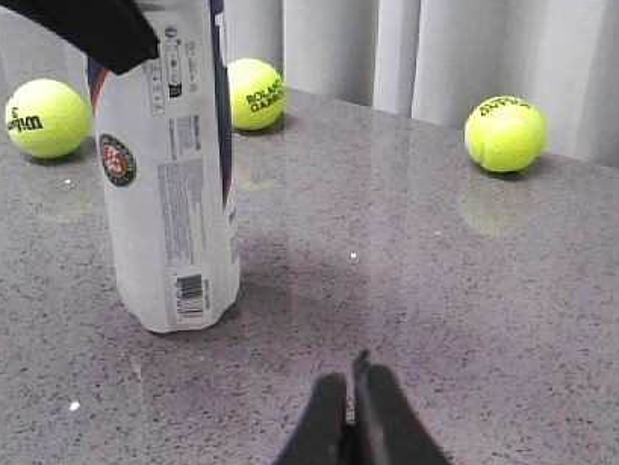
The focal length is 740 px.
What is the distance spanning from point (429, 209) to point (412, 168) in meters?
0.076

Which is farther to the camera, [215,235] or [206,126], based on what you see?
[215,235]

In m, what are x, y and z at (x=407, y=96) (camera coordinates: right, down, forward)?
(0.102, -0.141, 0.763)

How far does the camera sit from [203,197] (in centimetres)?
41.4

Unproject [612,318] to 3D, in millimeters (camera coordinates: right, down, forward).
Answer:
(194, 55, 474)

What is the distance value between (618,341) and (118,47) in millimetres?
335

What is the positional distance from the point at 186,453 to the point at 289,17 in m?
0.548

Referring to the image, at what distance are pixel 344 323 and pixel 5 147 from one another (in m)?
0.384

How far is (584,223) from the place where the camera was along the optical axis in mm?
580

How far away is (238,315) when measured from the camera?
47.2 centimetres

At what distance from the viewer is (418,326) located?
1.524 ft

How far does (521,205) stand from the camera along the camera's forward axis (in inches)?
23.76

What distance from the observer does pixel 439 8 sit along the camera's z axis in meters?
0.697

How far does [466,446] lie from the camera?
0.380 m

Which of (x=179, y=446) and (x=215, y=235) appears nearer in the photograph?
(x=179, y=446)

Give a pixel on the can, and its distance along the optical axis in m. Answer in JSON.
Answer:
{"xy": [173, 165], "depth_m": 0.395}

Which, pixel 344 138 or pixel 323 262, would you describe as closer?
pixel 323 262

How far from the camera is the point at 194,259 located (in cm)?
42.9
